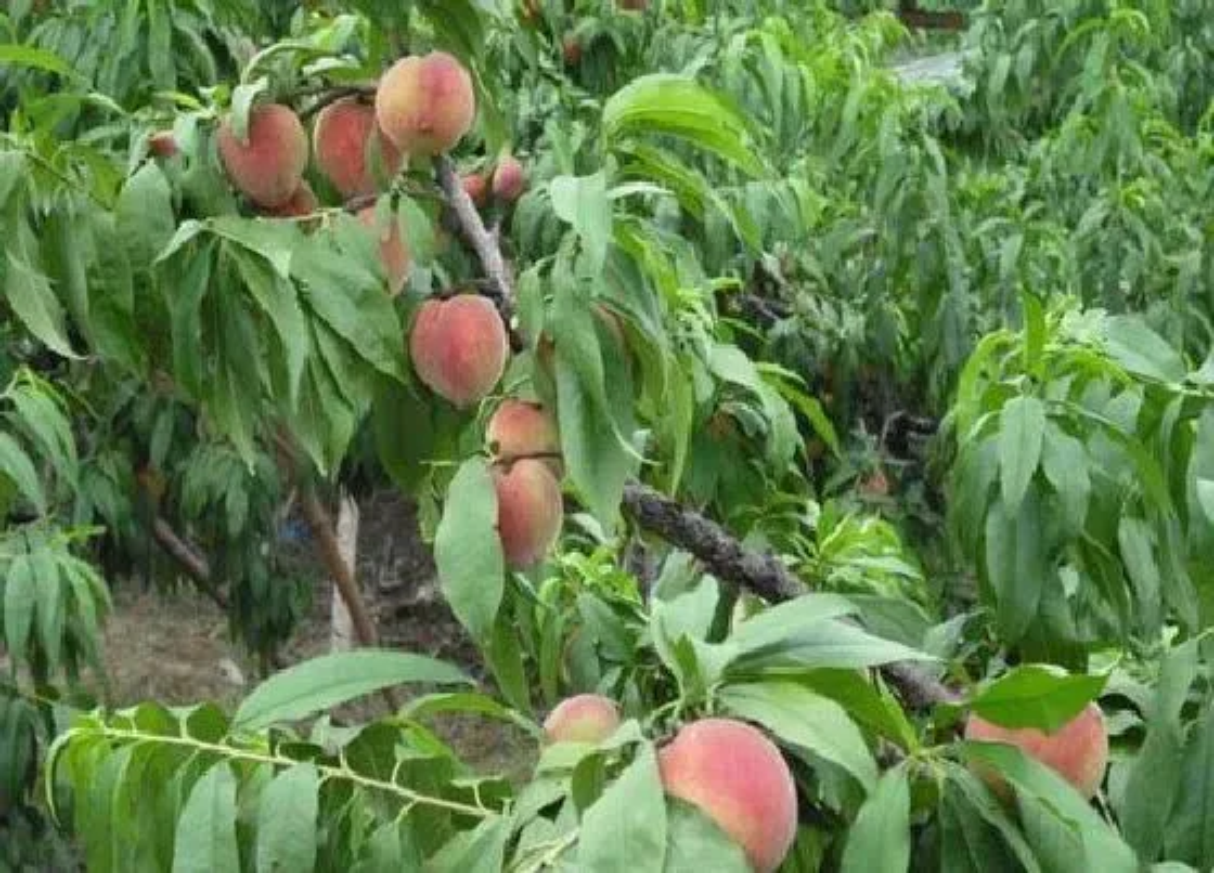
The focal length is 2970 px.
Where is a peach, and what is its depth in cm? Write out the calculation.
Position in the image: (1052, 748)
Opposite edges: (965, 737), (1106, 752)
Size in the image = sqrt((1106 - 965)^2 + (752 - 737)^2) = 142 px
Real size ≈ 7.1 cm
Distance = focal length * real size / size in the image = 2970 * 7.1 / 142 = 148.5 cm
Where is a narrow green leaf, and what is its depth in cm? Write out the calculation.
Position in the image: (337, 683)
Opposite edges: (237, 711), (456, 668)
Size in the image = sqrt((456 - 237)^2 + (711 - 668)^2) = 223 px
Real size ≈ 11.2 cm
Distance = focal length * real size / size in the image = 2970 * 11.2 / 223 = 149.2 cm
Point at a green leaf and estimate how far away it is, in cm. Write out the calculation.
Position in the image: (590, 404)
Opposite edges: (566, 274), (610, 529)
Size in the image = sqrt((610 - 566)^2 + (529 - 274)^2) = 259 px
Real size ≈ 14.5 cm
Distance = focal length * real size / size in the image = 2970 * 14.5 / 259 = 166.3 cm
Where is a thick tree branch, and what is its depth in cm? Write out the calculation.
Position in the image: (668, 510)
Opposite edges: (438, 159), (911, 705)
Size in the image = sqrt((911 - 438)^2 + (705 - 159)^2) = 722 px
Real size ≈ 43.3 cm
Distance = focal length * real size / size in the image = 2970 * 43.3 / 722 = 178.1 cm
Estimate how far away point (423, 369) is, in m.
1.781
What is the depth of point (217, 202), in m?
1.811
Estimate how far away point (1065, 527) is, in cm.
158.0
